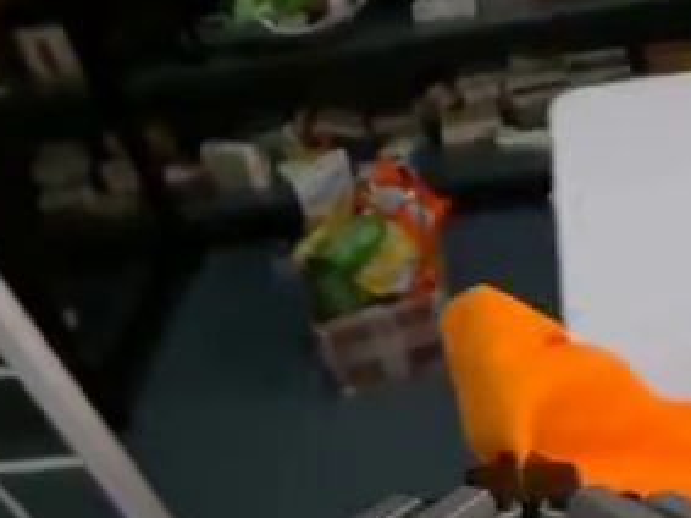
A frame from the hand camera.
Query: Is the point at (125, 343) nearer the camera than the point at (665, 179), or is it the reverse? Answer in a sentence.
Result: Of the point at (125, 343) and the point at (665, 179), the shallower in depth is the point at (665, 179).
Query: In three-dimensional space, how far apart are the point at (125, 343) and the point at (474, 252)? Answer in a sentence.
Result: The real-world distance between the point at (125, 343) and the point at (474, 252) is approximately 0.75 metres.
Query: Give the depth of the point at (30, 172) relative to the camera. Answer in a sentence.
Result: The camera's distance to the point at (30, 172) comes out to 2.27 metres.
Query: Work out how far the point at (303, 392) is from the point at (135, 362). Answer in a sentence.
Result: The real-world distance between the point at (303, 392) and the point at (135, 362) is approximately 0.40 metres.
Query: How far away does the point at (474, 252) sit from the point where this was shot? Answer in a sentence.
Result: In this image, the depth of the point at (474, 252) is roughly 1.73 metres.
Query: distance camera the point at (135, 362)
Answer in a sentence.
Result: The point at (135, 362) lies at roughly 1.77 metres from the camera.
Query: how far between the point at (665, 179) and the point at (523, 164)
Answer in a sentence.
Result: The point at (665, 179) and the point at (523, 164) sit about 1.28 metres from each other.
